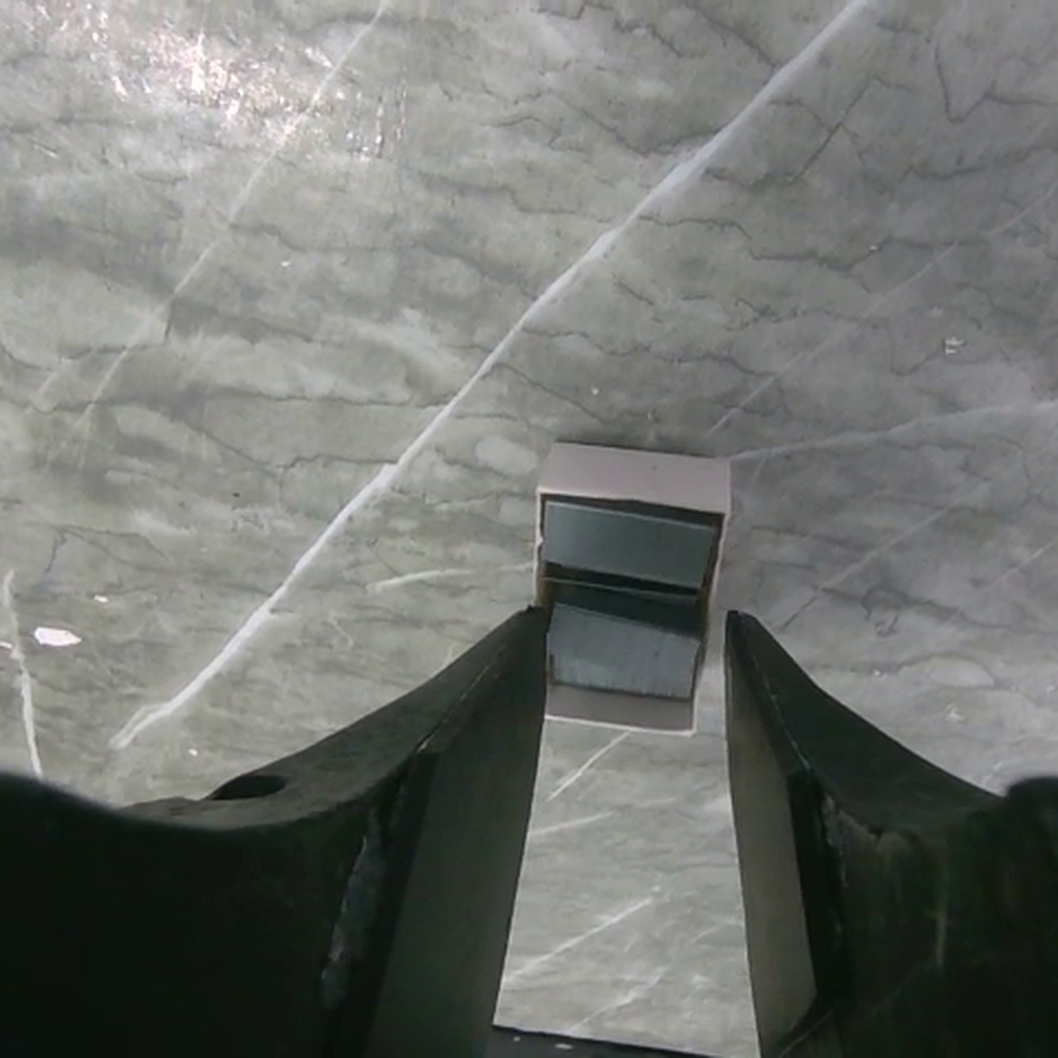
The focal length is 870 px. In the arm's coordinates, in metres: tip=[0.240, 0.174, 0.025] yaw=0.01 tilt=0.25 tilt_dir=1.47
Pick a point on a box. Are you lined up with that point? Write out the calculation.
Box: at (633, 523)
Going straight down, the gripper lands at: (631, 631)
Gap right in the image ≈ 0.000 m
Gap up in the image ≈ 0.022 m
Image right, in the arm's axes = (cos(yaw), sin(yaw)) = (cos(0.01), sin(0.01)) = (1.000, 0.010)
Image up, in the arm's axes = (-sin(yaw), cos(yaw)) = (-0.010, 1.000)
Move = gap right × image right + gap up × image up = 0.000 × (1.000, 0.010) + 0.022 × (-0.010, 1.000) = (0.000, 0.022) m
Target = tip + move = (0.240, 0.174) + (0.000, 0.022) = (0.240, 0.196) m
Length of the move = √(0.000² + 0.022²) = 0.022 m
Lined up (within 0.02 m)? 0.022 ≥ 0.02, so no
